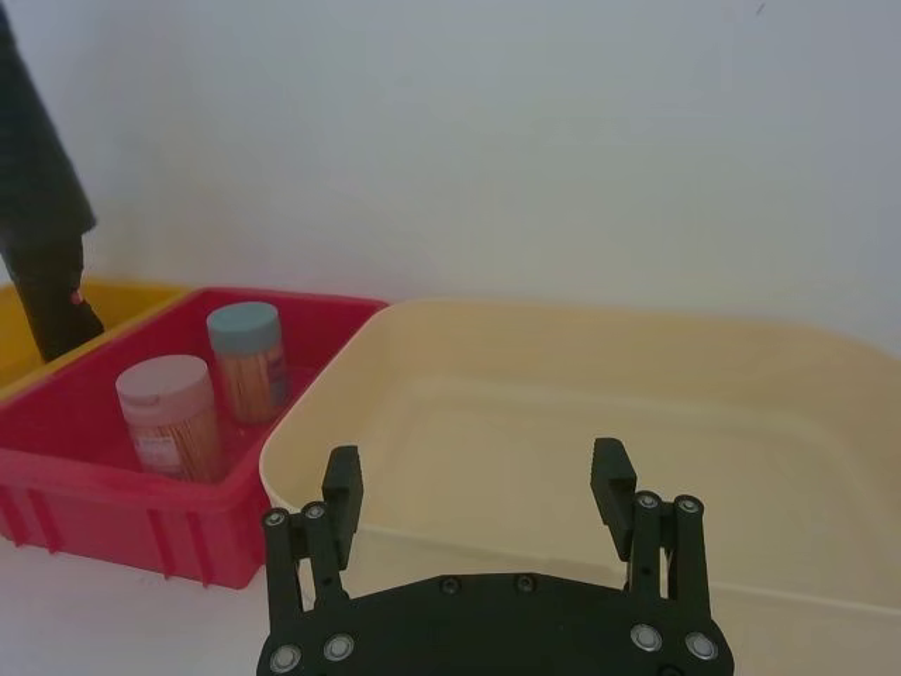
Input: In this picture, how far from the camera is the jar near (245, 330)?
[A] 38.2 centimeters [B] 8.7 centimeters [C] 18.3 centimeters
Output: [A] 38.2 centimeters
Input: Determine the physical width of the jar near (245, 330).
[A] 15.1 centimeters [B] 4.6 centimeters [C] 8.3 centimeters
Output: [B] 4.6 centimeters
